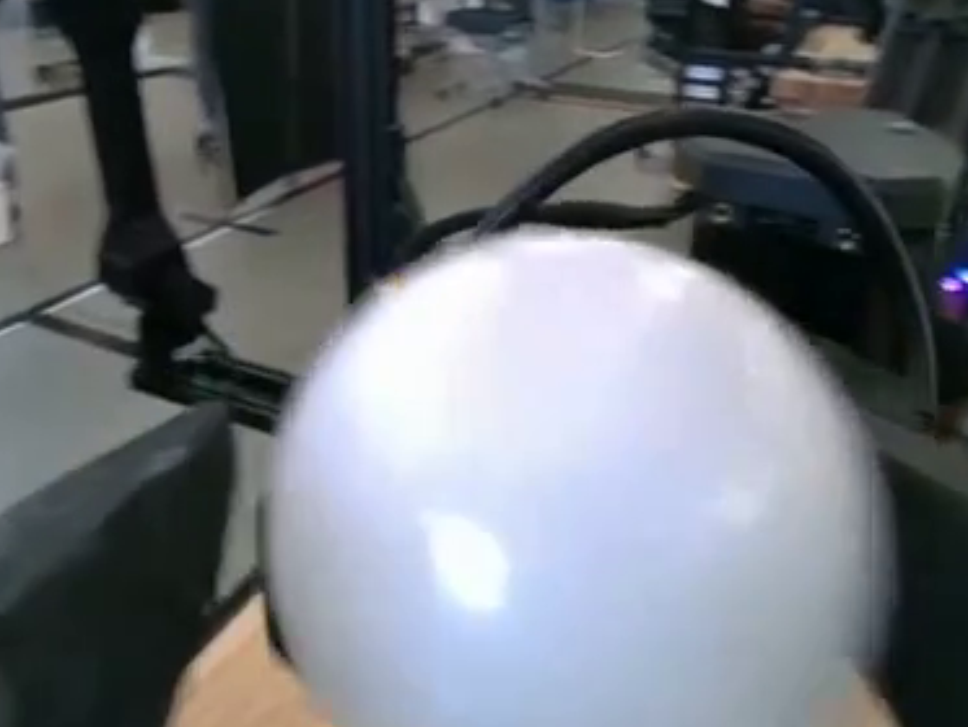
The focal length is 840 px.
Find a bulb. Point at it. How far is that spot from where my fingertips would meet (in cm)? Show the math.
Where the fingertips would meet: pixel (515, 437), depth ≈ 10.9 cm
Bulb: pixel (577, 538), depth ≈ 7.2 cm
Ahead = object depth − fingertip depth = 7.2 − 10.9 = -3.7 cm
Right of the fingertips ≈ 0.2 cm
Down from the fingertips ≈ 0.3 cm
Total distance = √(ahead² + right² + down²) = √((-3.7)² + 0.2² + 0.3²) = 3.7 cm
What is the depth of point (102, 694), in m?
0.07
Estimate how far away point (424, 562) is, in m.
0.08
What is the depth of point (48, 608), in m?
0.06
